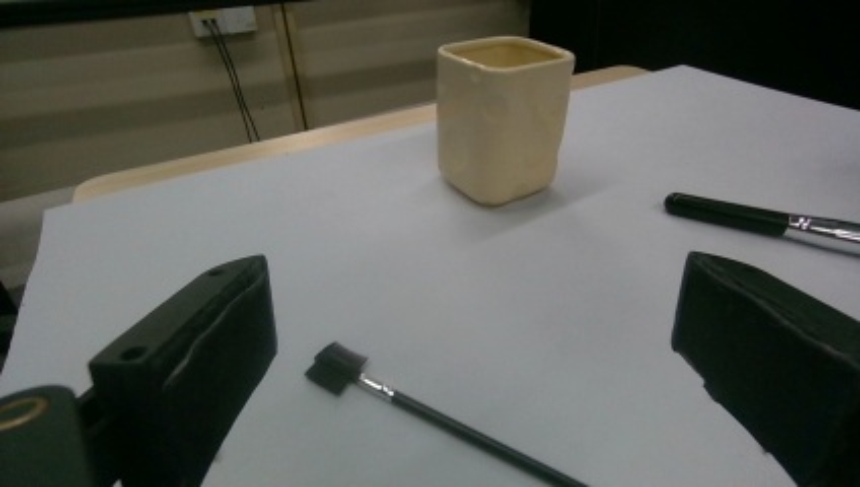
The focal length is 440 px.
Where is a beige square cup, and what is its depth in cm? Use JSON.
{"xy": [504, 76], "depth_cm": 28.3}
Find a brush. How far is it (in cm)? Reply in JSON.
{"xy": [335, 370], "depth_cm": 22.5}
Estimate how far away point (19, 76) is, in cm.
107.1
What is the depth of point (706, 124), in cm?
48.0
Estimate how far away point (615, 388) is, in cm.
21.8
